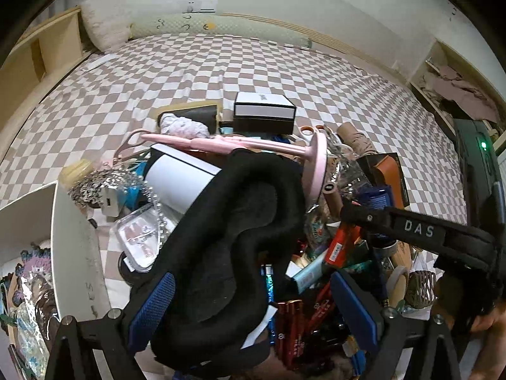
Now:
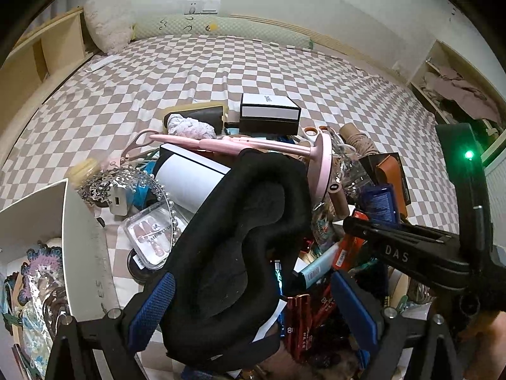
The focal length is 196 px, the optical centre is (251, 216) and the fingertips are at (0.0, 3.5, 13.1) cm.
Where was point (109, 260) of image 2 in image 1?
[100, 261]
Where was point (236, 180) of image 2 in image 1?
[227, 180]
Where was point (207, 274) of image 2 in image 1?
[197, 275]
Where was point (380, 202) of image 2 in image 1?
[378, 204]
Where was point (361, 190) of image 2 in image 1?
[358, 191]
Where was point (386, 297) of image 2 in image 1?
[385, 299]
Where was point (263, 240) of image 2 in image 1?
[255, 241]
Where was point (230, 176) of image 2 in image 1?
[221, 176]
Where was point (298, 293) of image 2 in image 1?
[291, 298]
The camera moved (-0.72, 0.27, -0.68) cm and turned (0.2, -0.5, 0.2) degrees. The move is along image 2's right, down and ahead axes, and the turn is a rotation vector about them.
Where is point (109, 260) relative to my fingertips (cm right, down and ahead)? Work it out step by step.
Match in image 1: (100, 261)
Lens distortion: too large to triangulate
Depth by eye ≈ 20.5 cm
Right of the camera ≈ -18.9 cm
Down from the camera ≈ 5.7 cm
From the fingertips = (right, down, depth) - fingertips = (-18.9, 5.7, 20.5) - (0.0, 3.5, 13.1) = (-18.9, 2.2, 7.4) cm
Between the fingers? no
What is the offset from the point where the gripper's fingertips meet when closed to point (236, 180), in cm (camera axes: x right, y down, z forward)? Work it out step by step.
Match in image 1: (227, 180)
Lens distortion: small
Corrected for the turn = (227, 180) rotated by (-0.2, 0.5, -0.2) degrees = (229, 181)
Parallax in x = 229 - 236 = -7 px, too small to triangulate
Depth by eye ≈ 16.4 cm
Right of the camera = (x - centre x) · depth / focal length = (236 - 251) · 16.4 / 196 = -1.3 cm
Down from the camera = (y - centre y) · depth / focal length = (180 - 216) · 16.4 / 196 = -3.0 cm
From the fingertips = (right, down, depth) - fingertips = (-1.3, -3.0, 16.4) - (0.0, 3.5, 13.1) = (-1.3, -6.5, 3.3) cm
Between the fingers? no
